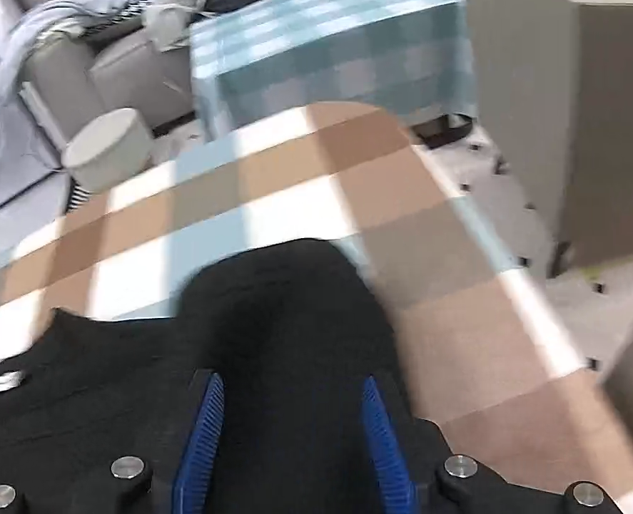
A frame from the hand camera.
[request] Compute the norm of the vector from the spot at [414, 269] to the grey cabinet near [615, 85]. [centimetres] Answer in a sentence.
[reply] The segment joining the spot at [414, 269] and the grey cabinet near [615, 85] has a length of 43.9 centimetres.
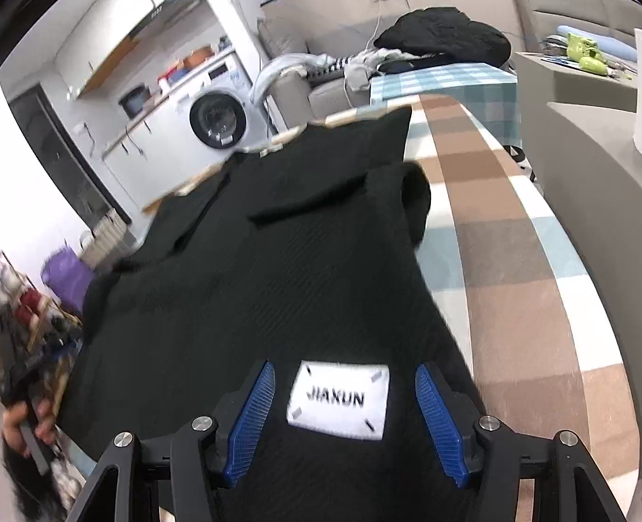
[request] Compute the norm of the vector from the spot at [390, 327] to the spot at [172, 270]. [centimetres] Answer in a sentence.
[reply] The segment joining the spot at [390, 327] and the spot at [172, 270] has a length of 32.4 centimetres.
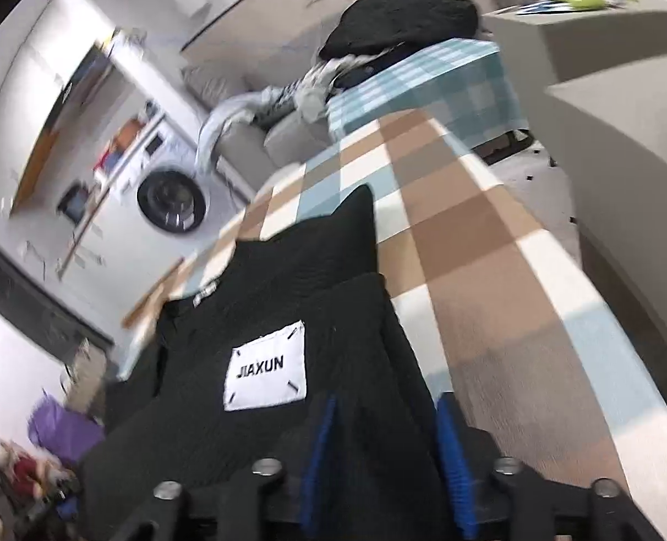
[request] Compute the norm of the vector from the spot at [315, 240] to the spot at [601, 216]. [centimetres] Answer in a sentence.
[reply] The segment joining the spot at [315, 240] and the spot at [601, 216] has a length of 25.9 centimetres.
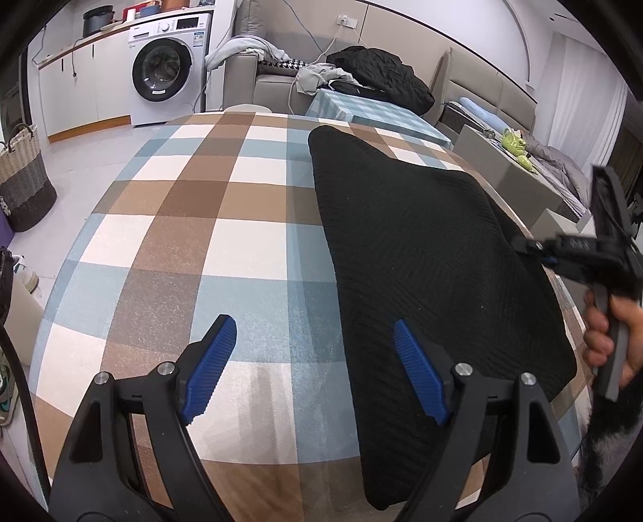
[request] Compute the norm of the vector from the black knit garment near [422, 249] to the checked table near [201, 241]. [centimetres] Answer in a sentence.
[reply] The segment joining the black knit garment near [422, 249] and the checked table near [201, 241] has a length of 21.9 centimetres.
